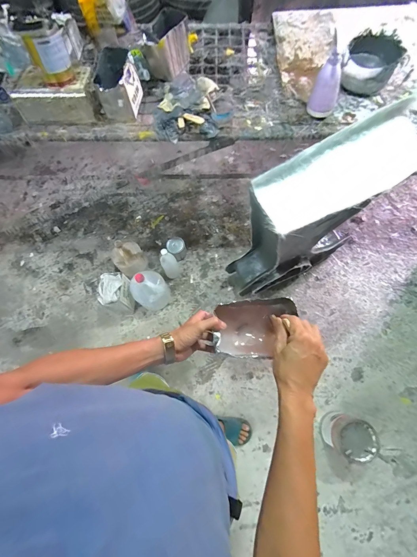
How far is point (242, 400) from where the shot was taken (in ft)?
4.233

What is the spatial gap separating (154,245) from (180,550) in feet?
4.787

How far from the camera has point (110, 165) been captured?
1740mm

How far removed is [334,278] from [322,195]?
91.2cm

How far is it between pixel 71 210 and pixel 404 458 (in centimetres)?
212.0

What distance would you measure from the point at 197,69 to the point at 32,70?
0.565 m

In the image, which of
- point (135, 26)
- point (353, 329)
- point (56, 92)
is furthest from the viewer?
point (353, 329)

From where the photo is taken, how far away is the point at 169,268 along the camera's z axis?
1456 mm

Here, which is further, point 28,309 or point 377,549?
point 28,309

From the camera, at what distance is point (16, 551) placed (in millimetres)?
155

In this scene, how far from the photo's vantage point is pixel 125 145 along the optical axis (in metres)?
1.766

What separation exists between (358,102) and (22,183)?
1945 mm

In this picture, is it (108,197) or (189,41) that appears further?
(108,197)

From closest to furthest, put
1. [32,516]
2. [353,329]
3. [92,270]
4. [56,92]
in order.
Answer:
[32,516], [56,92], [353,329], [92,270]

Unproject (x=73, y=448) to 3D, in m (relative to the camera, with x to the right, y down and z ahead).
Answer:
(-0.124, 0.156, 0.246)

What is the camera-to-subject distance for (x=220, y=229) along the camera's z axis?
159.5 cm

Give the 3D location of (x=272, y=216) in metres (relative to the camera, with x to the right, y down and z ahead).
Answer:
(0.156, -0.151, 0.652)

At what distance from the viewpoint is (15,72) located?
34.91 inches

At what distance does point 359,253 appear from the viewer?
1.479 metres

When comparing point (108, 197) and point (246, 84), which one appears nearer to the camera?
point (246, 84)

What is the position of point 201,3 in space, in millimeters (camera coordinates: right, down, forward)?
(-46, -1735, 1689)

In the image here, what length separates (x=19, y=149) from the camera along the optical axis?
1.713 meters

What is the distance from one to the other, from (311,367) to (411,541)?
132.6 cm
